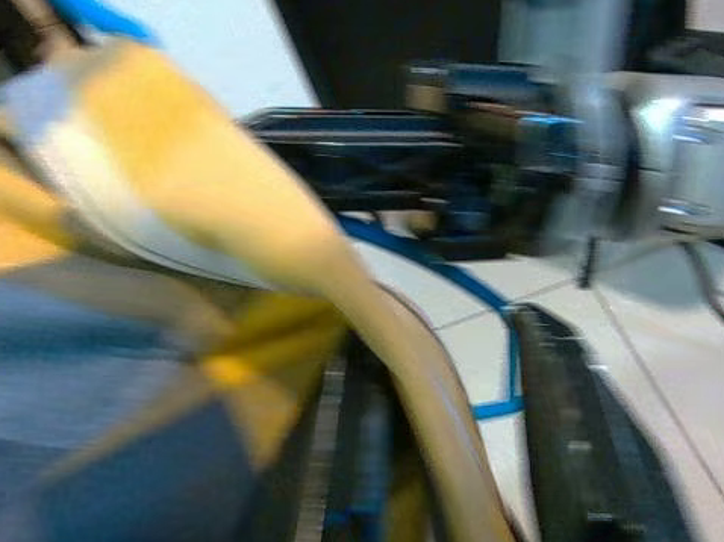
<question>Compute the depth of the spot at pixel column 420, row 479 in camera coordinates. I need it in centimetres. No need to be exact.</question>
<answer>8 centimetres</answer>
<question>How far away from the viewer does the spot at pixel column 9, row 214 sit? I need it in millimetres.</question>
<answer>102 millimetres</answer>
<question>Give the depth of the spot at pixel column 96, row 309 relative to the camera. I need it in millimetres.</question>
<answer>98 millimetres</answer>
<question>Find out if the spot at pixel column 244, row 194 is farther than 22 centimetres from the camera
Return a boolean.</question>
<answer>false</answer>
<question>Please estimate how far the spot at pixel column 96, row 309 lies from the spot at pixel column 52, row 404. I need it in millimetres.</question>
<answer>15 millimetres</answer>
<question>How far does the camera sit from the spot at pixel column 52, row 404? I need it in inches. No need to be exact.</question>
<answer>4 inches</answer>
